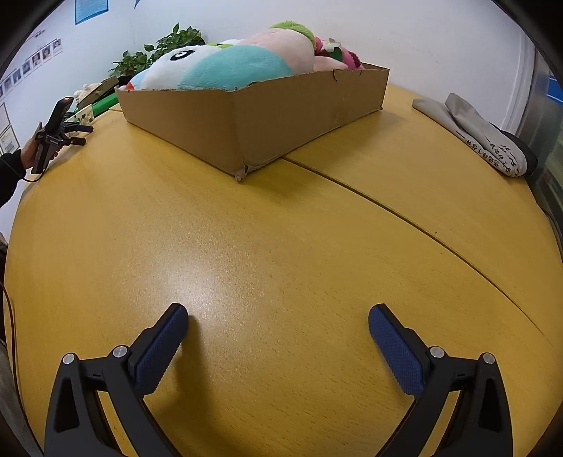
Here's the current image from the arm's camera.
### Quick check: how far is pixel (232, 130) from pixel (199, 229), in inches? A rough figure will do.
Around 3 inches.

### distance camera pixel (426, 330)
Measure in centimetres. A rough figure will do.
10 centimetres from the camera.

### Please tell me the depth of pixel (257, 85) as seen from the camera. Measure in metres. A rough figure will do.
0.13 metres from the camera.

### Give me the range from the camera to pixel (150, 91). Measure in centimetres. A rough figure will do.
It's roughly 18 centimetres from the lens.

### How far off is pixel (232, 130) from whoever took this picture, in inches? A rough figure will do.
That's 6 inches.

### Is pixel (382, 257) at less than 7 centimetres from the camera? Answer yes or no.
No.

